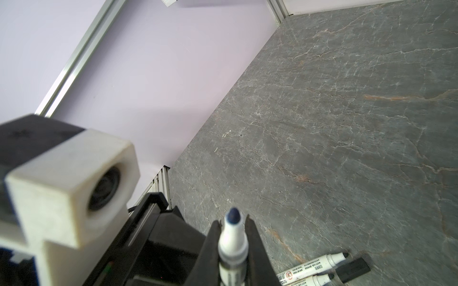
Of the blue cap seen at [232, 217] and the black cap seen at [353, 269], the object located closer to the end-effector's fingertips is the blue cap.
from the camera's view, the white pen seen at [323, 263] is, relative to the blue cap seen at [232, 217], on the right.
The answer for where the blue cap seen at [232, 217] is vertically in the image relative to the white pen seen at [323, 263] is up.
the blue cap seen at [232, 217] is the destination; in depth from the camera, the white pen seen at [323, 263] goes closer
